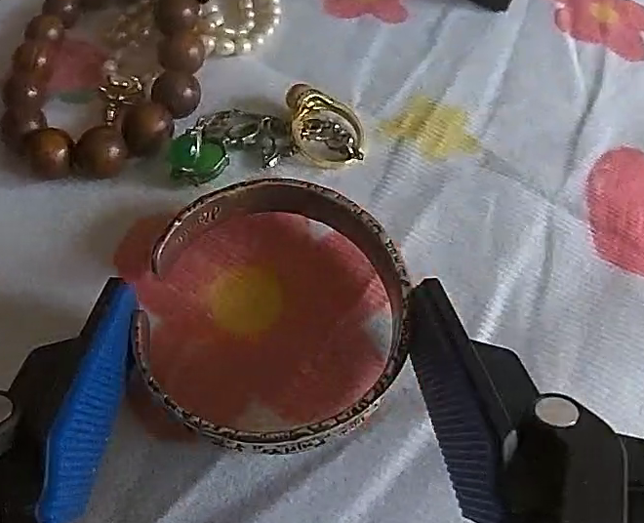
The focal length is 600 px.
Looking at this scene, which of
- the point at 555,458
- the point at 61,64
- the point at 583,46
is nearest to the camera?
the point at 555,458

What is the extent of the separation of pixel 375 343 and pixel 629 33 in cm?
16.5

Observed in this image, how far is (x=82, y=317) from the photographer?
12.9 cm

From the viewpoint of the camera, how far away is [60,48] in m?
0.17

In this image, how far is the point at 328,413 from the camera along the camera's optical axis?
0.12 metres

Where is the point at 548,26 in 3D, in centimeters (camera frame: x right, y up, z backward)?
(8.5, 8.2, -19.8)

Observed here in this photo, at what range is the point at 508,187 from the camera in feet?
0.52

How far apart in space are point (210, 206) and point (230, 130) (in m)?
0.03

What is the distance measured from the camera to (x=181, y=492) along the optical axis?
0.11 metres

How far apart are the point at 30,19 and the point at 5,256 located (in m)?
0.10

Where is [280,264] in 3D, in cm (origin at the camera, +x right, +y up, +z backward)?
(-1.0, -0.1, -14.1)

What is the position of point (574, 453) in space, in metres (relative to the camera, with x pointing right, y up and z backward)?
(0.034, -0.027, -0.075)

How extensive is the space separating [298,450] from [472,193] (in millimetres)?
81

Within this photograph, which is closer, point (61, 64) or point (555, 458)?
point (555, 458)

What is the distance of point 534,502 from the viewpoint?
73 mm

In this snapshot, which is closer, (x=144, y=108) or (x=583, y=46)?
(x=144, y=108)

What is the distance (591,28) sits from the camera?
7.85 inches

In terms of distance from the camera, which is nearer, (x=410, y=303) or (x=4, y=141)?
(x=410, y=303)

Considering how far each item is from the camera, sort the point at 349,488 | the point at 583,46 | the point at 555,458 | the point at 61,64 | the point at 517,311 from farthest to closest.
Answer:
the point at 583,46
the point at 61,64
the point at 517,311
the point at 349,488
the point at 555,458

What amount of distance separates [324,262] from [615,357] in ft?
0.25

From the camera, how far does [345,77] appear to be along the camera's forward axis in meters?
0.17

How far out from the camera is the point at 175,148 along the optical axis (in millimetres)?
148
